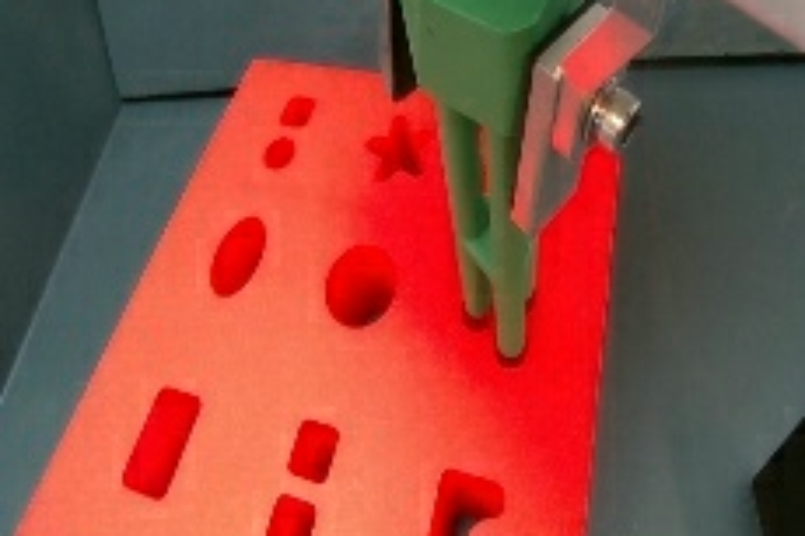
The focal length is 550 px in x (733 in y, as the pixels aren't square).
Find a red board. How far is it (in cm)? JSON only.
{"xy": [278, 450], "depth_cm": 23.1}
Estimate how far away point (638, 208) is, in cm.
32.3
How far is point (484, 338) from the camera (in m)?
0.243
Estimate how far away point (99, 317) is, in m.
0.337
